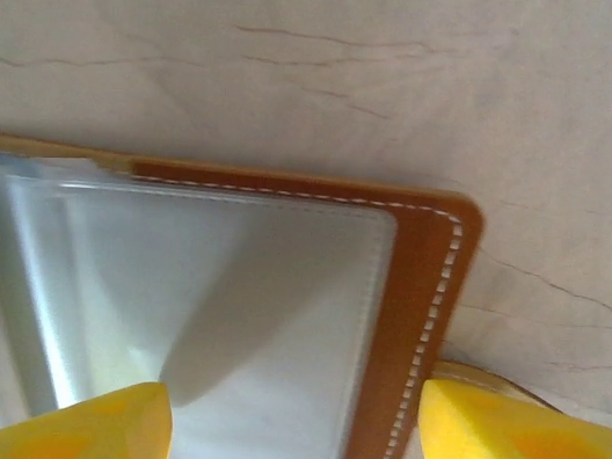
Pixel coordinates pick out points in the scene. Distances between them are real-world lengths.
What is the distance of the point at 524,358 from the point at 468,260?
0.035m

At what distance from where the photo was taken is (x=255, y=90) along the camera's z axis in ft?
0.245

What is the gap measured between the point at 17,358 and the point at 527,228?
0.366 feet

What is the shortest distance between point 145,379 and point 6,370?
0.102ft

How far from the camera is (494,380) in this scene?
0.108 m

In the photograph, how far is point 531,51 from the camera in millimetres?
74

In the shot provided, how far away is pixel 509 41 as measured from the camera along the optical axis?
0.073 m

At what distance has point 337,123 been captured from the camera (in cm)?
7.8

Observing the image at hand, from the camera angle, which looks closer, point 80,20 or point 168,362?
point 80,20

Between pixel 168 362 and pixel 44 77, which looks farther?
pixel 168 362

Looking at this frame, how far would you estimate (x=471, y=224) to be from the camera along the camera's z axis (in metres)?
0.086

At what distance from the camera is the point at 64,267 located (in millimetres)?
87

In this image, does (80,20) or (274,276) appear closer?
(80,20)

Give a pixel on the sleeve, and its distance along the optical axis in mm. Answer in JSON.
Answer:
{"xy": [246, 301], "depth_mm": 92}

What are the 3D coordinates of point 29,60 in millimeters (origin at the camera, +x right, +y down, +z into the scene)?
(-44, -27, 71)

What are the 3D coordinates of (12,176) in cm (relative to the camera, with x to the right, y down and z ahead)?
(-5.2, -0.9, 7.8)

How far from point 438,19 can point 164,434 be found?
0.294ft

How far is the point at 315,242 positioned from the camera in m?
0.086
